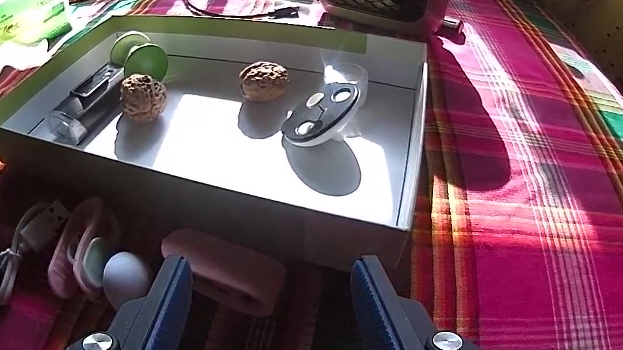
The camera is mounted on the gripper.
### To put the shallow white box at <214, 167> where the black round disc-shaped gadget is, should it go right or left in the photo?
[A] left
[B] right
B

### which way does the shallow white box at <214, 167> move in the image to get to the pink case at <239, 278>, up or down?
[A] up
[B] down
B

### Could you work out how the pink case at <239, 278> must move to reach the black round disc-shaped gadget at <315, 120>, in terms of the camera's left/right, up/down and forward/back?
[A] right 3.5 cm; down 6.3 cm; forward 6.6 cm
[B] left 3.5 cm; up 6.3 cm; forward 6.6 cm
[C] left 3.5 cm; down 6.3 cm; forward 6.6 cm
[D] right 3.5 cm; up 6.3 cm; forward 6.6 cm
D

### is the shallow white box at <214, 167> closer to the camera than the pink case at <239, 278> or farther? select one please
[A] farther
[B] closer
A

